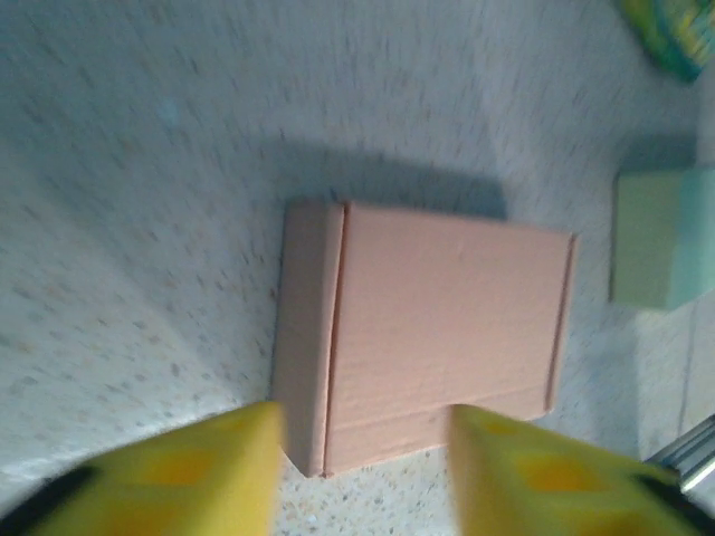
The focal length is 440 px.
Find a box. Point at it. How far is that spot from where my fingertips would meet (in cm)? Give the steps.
Where the fingertips would meet: pixel (363, 427), depth ≈ 9.3 cm
Box: pixel (416, 313), depth ≈ 17.3 cm
Ahead = object depth − fingertip depth = 17.3 − 9.3 = 8.0 cm
Right of the fingertips ≈ 2.2 cm
Down from the fingertips ≈ -1.6 cm
Distance = √(ahead² + right² + down²) = √(8.0² + 2.2² + (-1.6)²) = 8.4 cm
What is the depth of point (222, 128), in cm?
16.4
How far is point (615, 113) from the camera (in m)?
0.314
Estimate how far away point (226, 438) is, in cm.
7.3
